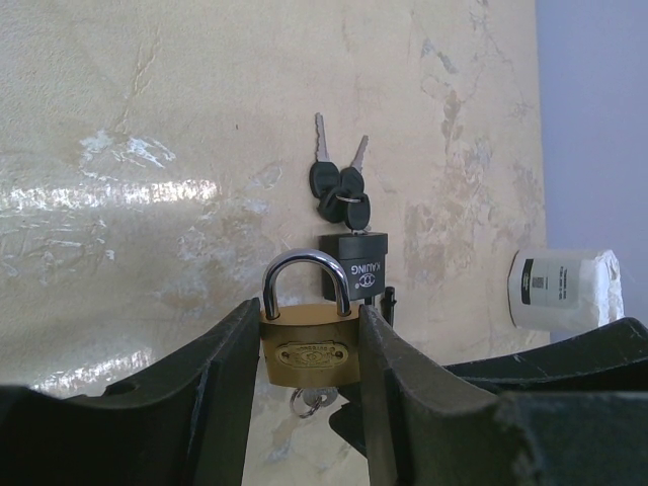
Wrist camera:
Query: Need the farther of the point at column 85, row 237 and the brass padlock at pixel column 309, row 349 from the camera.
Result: The point at column 85, row 237
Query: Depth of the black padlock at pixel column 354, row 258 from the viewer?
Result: 28.4 centimeters
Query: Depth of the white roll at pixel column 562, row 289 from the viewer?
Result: 48.4 centimeters
